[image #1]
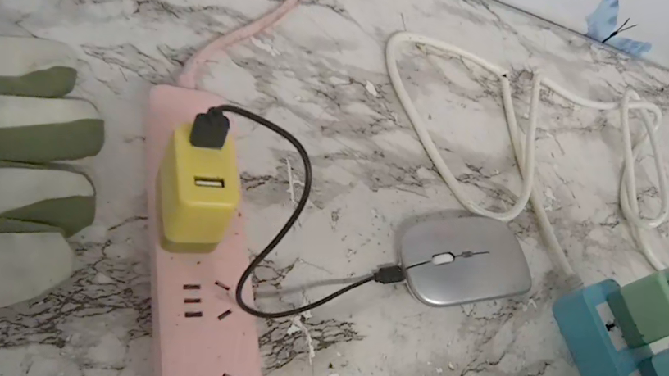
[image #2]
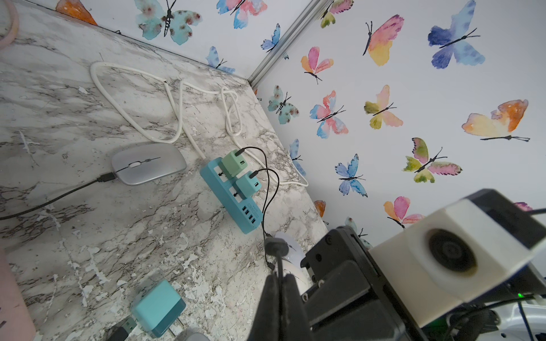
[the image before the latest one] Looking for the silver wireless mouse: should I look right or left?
Right.

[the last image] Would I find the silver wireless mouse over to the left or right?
Left.

